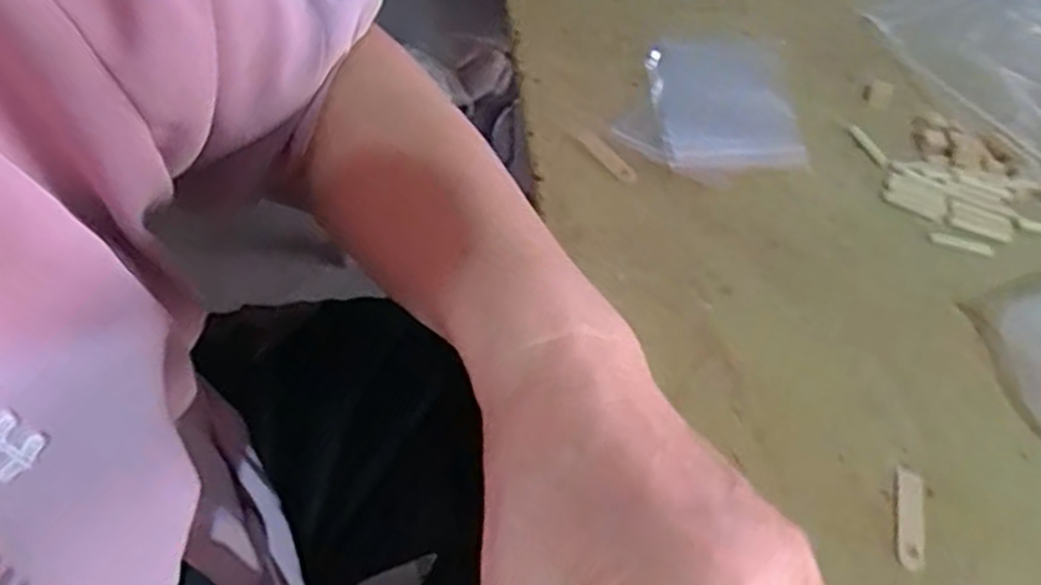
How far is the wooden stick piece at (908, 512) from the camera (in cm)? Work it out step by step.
Opposite edges: (909, 468), (910, 571)
Physical size ≈ 3.9 cm
Size in pixels = √((910 - 909)² + (571 - 468)²) = 103 px
Focal length ≈ 830 px
Depth = focal length · physical size / size in pixels = 830 · 3.9 / 103 = 31.4 cm
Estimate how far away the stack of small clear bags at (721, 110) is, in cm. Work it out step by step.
Opposite edges: (611, 129), (799, 129)
Physical size ≈ 10.5 cm
Size in pixels = 799 - 611 = 188 px
Depth = focal length · physical size / size in pixels = 830 · 10.5 / 188 = 46.4 cm
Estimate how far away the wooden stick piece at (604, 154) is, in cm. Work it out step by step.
Opposite edges: (580, 131), (633, 182)
Physical size ≈ 3.8 cm
Size in pixels = √((633 - 580)² + (182 - 131)²) = 74 px
Depth = focal length · physical size / size in pixels = 830 · 3.8 / 74 = 42.6 cm
